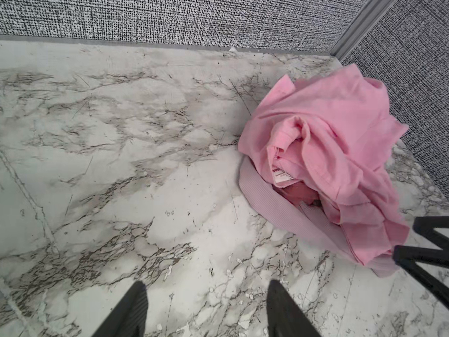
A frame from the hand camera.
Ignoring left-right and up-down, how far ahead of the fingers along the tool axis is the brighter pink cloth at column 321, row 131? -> 7.5 in
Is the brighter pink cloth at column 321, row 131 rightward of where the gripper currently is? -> yes
